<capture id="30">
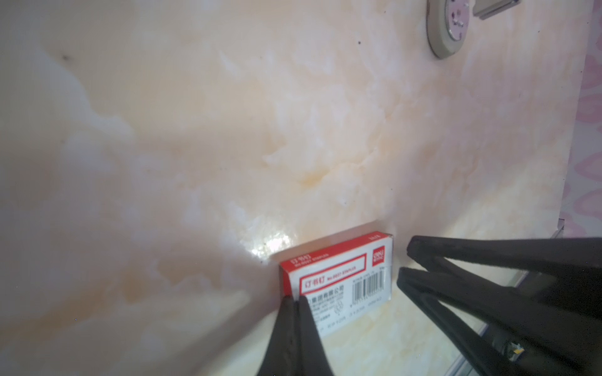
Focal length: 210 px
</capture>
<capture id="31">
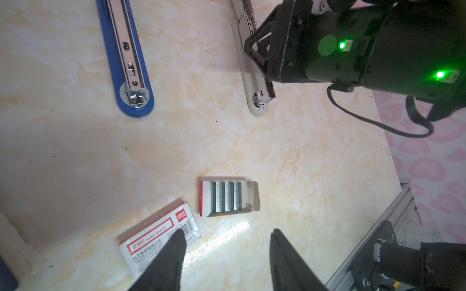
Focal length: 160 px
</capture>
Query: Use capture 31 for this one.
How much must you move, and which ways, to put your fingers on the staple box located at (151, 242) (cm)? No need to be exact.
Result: 7 cm left, 6 cm down and 4 cm forward
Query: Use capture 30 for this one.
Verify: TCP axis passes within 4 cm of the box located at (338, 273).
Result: yes
